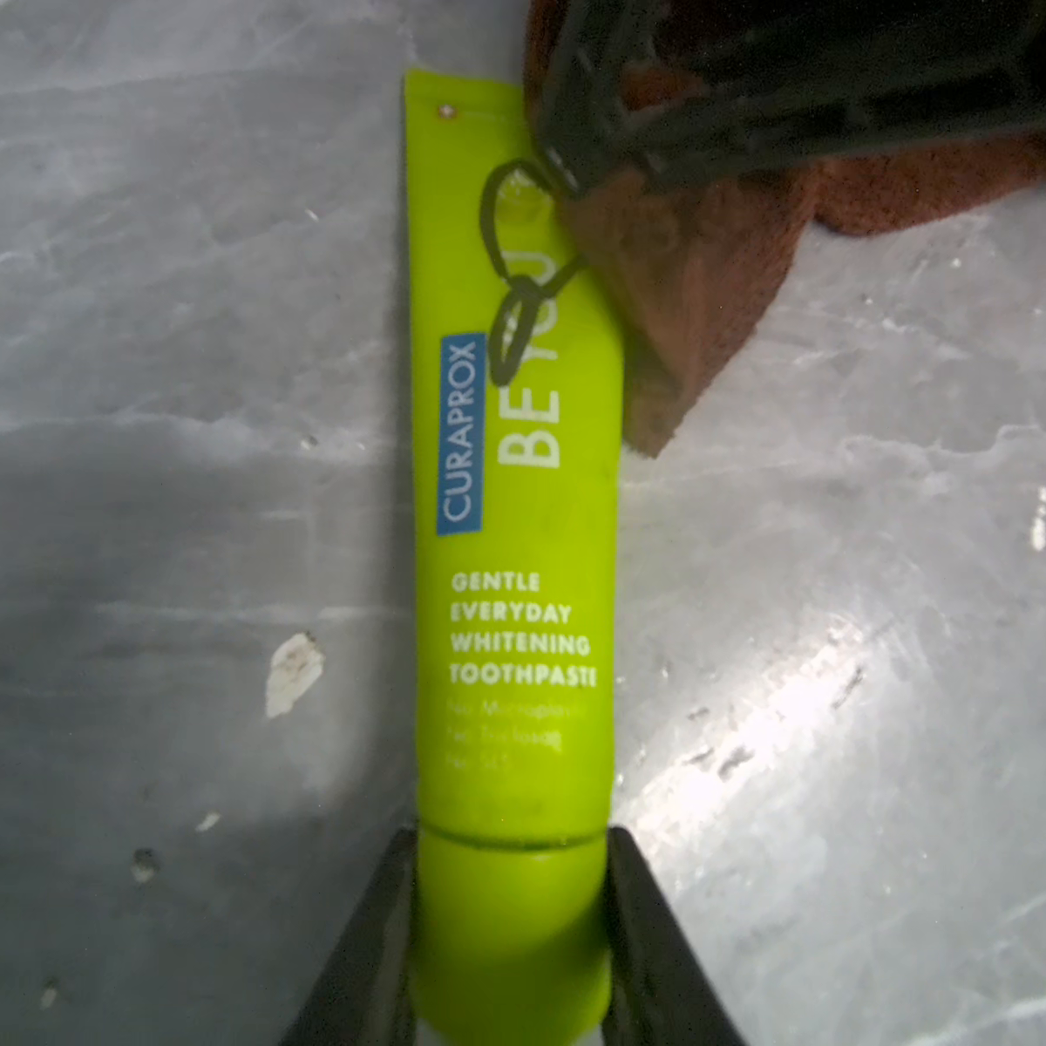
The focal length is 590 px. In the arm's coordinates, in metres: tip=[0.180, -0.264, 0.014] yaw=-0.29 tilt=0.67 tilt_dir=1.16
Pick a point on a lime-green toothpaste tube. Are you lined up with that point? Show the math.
Lime-green toothpaste tube: pixel (520, 560)
Going straight down, the gripper lands at: (525, 855)
Gap right in the picture ≈ -0.002 m
Gap up in the picture ≈ 0.043 m
Picture right, in the arm's axes = (cos(yaw), sin(yaw)) = (cos(-0.29), sin(-0.29)) = (0.958, -0.286)
Picture up, in the arm's axes = (-sin(yaw), cos(yaw)) = (0.286, 0.958)
Move = gap right × picture right + gap up × picture up = -0.002 × (0.958, -0.286) + 0.043 × (0.286, 0.958) = (0.010, 0.042) m
Target = tip + move = (0.180, -0.264) + (0.010, 0.042) = (0.190, -0.222) m
Length of the move = √(0.010² + 0.042²) = 0.043 m
Lined up (within 0.02 m)? 0.043 ≥ 0.02, so no
